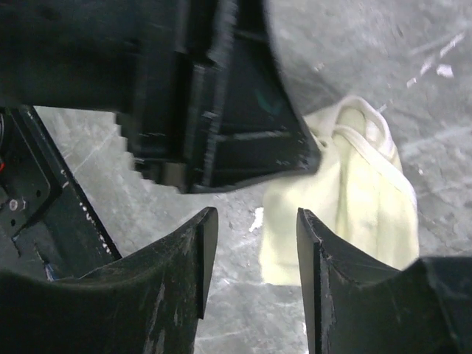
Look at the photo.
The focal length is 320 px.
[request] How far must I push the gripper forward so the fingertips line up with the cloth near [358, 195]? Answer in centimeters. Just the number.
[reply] 2.8
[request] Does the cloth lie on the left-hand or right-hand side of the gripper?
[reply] right
